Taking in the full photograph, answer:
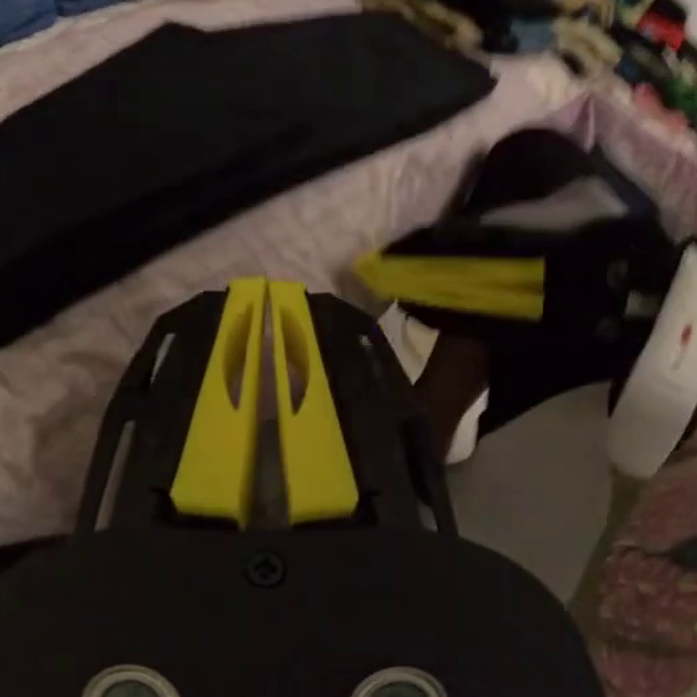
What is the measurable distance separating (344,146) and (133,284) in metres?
0.337

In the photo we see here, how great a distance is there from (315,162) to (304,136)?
0.050 metres

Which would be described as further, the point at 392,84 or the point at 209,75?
the point at 392,84

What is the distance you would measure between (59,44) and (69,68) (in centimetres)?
15.4

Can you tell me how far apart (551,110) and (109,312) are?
1.335 meters

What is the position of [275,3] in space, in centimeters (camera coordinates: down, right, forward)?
(-90.0, -14.9, 70.3)

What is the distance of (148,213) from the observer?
342 millimetres

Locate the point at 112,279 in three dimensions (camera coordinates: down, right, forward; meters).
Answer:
(-0.065, -0.239, 0.327)

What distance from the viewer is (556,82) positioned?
109.6 centimetres

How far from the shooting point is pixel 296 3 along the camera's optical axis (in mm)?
729

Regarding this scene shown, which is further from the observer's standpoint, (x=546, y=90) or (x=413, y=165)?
(x=546, y=90)

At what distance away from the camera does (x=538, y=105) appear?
2.997 ft

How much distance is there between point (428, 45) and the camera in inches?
27.02

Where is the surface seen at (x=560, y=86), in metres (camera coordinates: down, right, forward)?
(-0.929, 0.875, 1.109)

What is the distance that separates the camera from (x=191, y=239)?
370 millimetres

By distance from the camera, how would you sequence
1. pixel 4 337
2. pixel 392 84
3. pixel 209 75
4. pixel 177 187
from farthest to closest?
pixel 392 84 > pixel 209 75 > pixel 177 187 > pixel 4 337

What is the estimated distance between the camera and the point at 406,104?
22.01 inches

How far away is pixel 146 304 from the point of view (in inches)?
13.01

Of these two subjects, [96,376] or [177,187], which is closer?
[96,376]

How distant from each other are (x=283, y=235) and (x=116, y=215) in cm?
18.9

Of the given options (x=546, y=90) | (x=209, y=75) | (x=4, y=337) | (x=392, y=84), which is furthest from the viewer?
(x=546, y=90)

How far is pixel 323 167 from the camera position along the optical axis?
0.455m

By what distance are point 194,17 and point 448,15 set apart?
2.335 ft
